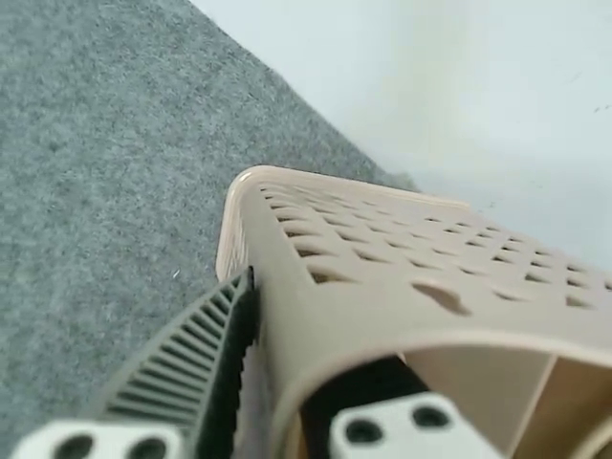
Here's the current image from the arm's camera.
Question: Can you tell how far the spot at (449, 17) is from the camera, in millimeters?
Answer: Roughly 230 mm.

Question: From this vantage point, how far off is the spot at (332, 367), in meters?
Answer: Roughly 0.081 m.

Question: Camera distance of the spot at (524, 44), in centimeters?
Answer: Roughly 25.0 cm.

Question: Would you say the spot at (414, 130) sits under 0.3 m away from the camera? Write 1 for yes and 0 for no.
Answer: 1

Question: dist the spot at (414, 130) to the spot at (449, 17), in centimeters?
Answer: Roughly 6.1 cm.

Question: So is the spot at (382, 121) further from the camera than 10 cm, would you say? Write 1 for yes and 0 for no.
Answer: 1

